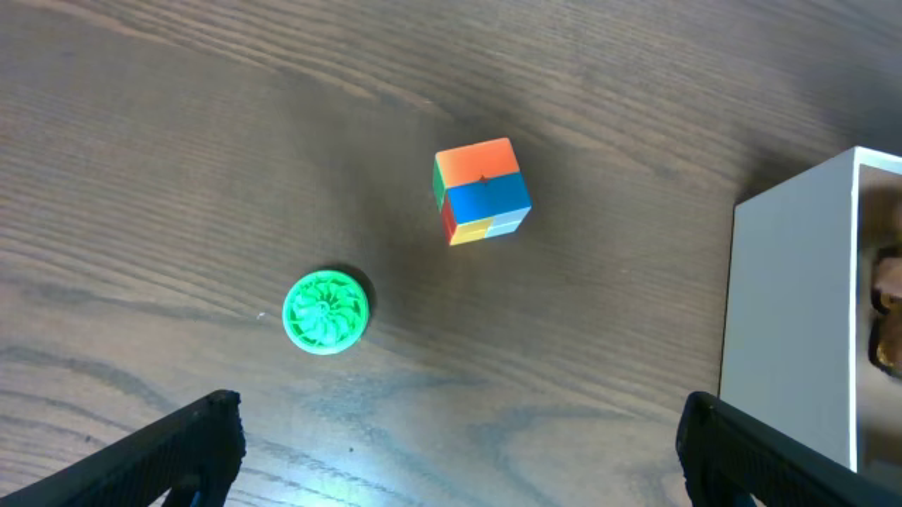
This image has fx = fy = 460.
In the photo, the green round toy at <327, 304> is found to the left of the gripper.
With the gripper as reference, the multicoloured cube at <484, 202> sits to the right.
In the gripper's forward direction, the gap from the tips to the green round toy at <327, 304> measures 16.7 cm.
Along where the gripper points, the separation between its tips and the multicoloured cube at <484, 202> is 19.5 cm.
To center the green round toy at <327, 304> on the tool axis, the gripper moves 7.7 cm left and 7.9 cm down.
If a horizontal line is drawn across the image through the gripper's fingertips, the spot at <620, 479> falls below it.
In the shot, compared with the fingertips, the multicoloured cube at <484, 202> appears higher.
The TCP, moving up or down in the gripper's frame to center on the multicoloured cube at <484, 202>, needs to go 2.2 cm down.
